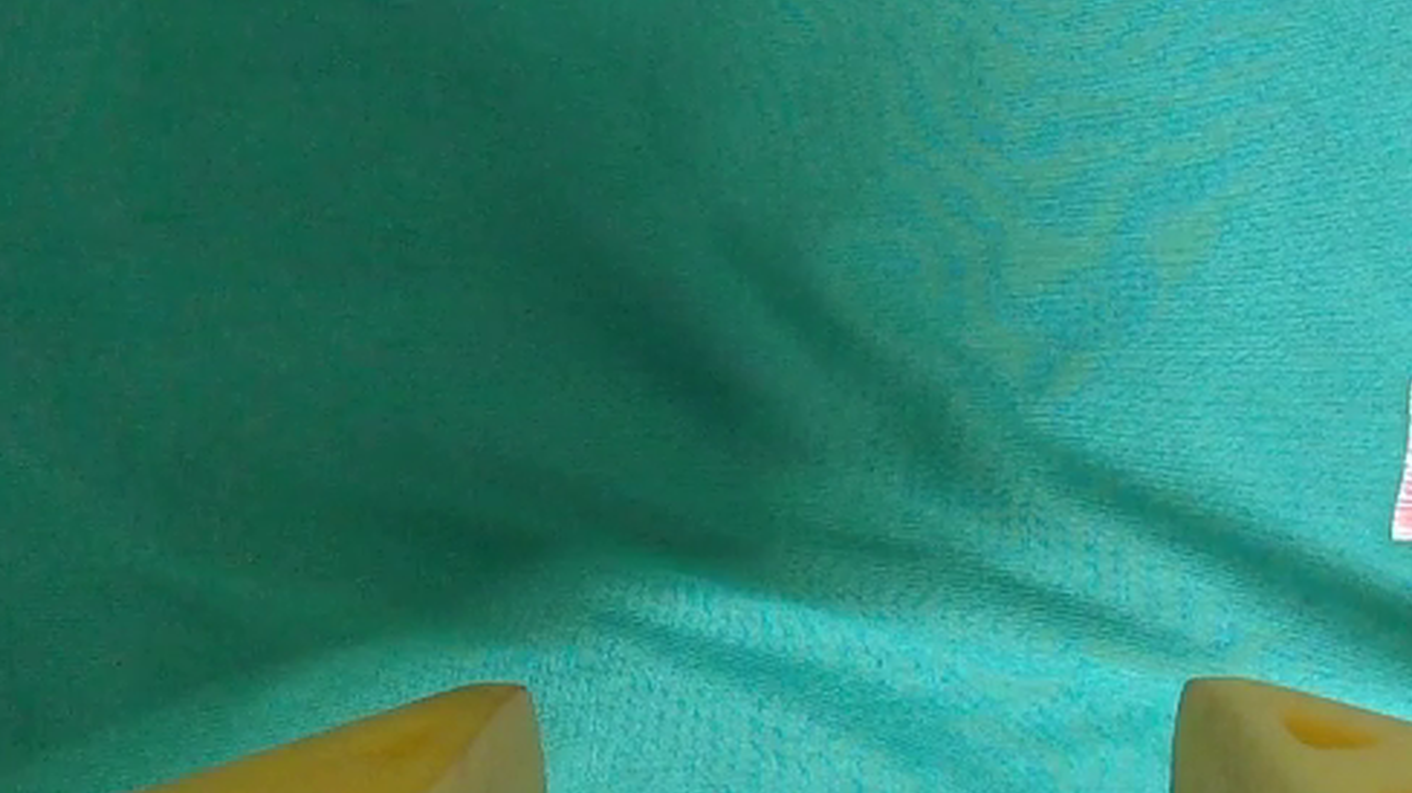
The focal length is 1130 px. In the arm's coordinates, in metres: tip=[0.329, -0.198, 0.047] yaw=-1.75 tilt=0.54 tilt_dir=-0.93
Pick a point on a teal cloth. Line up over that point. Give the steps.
Teal cloth: at (747, 192)
Spot straight below the gripper: (746, 619)
Gap right in the image ≈ 0.001 m
Gap up in the image ≈ 0.046 m
Image right, in the arm's axes = (cos(yaw), sin(yaw)) = (cos(-1.75), sin(-1.75)) = (-0.178, -0.984)
Image up, in the arm's axes = (-sin(yaw), cos(yaw)) = (0.984, -0.178)
Move = gap right * image right + gap up * image up = 0.001 * (-0.178, -0.984) + 0.046 * (0.984, -0.178) = (0.045, -0.009) m
Goal = tip + move = (0.329, -0.198) + (0.045, -0.009) = (0.374, -0.207) m
Length of the move = sqrt(0.045^2 + (-0.009)^2) = 0.046 m
Already lined up (within 0.02 m)? 0.046 >= 0.02, so no
